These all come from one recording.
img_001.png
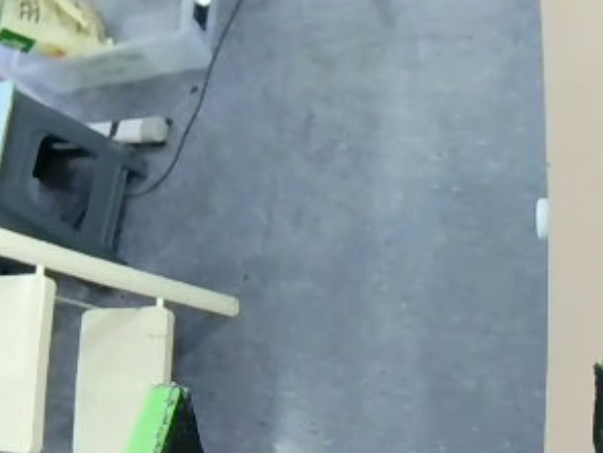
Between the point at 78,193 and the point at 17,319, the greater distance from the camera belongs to the point at 78,193.
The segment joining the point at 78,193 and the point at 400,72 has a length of 3 feet.
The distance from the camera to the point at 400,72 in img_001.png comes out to 5 feet.
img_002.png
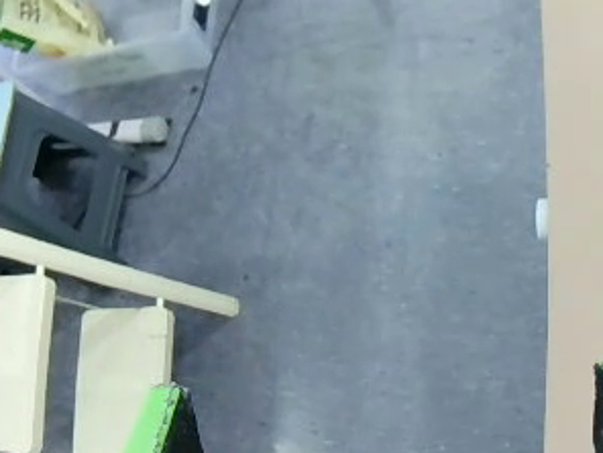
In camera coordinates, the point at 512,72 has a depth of 5 feet.
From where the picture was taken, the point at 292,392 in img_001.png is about 5 feet away.
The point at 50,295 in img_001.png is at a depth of 4 feet.
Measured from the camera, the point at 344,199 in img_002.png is 5 feet away.
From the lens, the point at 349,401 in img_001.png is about 5 feet away.
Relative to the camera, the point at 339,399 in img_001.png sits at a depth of 5 feet.
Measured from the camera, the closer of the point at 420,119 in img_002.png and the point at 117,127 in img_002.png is the point at 420,119 in img_002.png.
